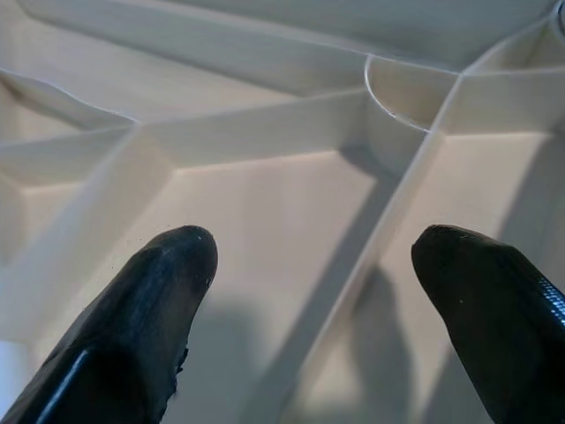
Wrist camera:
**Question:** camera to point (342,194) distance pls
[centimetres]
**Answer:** 14.1 centimetres.

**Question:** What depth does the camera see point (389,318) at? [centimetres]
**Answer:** 10.9 centimetres.

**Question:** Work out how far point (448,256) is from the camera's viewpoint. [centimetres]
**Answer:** 8.6 centimetres.

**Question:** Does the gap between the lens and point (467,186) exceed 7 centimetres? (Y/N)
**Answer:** Y.

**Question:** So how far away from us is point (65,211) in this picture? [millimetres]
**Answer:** 146 millimetres.

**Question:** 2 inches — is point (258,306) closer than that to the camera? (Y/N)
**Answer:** N.

